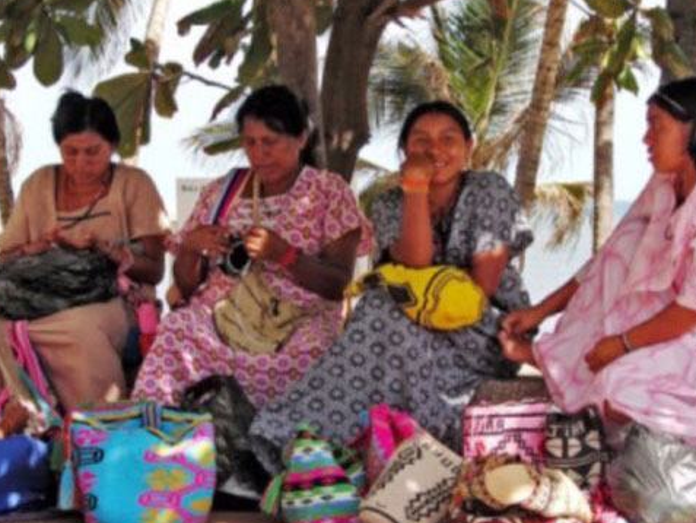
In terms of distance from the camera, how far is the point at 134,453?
5.89m

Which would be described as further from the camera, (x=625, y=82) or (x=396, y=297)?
(x=625, y=82)

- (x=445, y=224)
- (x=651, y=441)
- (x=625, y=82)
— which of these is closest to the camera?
(x=651, y=441)

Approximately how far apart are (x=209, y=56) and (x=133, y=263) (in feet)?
6.24

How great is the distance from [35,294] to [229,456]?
1125mm

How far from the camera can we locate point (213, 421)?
6.32 metres

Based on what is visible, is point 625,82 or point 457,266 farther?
point 625,82

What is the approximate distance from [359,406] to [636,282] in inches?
41.9

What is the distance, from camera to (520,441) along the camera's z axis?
5911 mm

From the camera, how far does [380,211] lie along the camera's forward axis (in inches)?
258

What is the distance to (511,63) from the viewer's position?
975 inches

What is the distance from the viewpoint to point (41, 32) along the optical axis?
7.28 metres

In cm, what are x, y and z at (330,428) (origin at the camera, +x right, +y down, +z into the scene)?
(-6, 59, 624)

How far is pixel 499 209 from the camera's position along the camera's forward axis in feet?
20.8

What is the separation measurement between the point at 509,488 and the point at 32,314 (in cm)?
232

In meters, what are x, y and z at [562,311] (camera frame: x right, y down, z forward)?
(0.79, 0.19, 6.53)

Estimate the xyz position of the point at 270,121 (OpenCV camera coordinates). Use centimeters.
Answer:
(-29, -53, 672)

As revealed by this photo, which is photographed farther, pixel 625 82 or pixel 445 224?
pixel 625 82

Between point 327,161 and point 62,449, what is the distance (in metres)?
2.25

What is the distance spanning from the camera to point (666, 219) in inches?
239

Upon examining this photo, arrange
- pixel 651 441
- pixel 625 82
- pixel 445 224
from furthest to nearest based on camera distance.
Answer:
pixel 625 82
pixel 445 224
pixel 651 441

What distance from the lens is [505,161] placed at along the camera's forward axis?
25.3 meters

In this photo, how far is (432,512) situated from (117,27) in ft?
57.6
